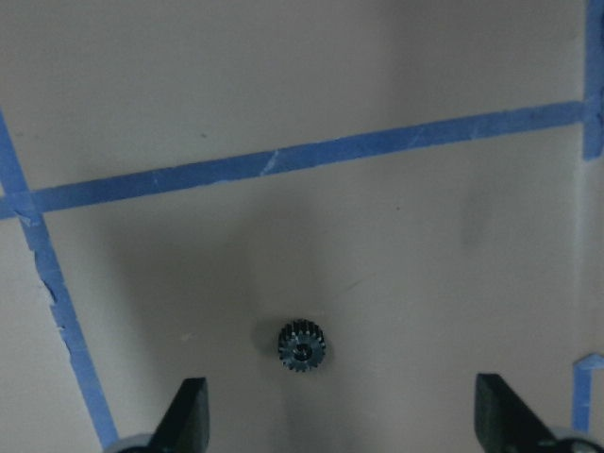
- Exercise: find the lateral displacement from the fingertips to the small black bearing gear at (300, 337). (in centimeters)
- left 1.4cm
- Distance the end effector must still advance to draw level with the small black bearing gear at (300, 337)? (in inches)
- about 1.4in
